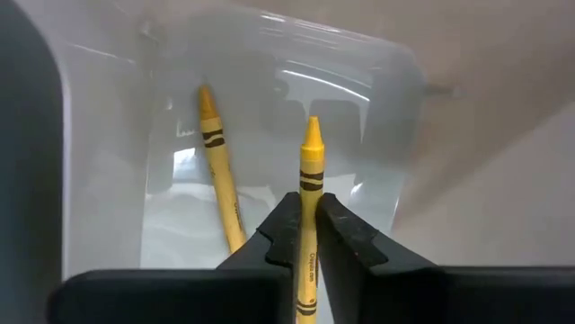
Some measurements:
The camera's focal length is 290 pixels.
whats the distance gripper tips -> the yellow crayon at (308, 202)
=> 0.6 inches
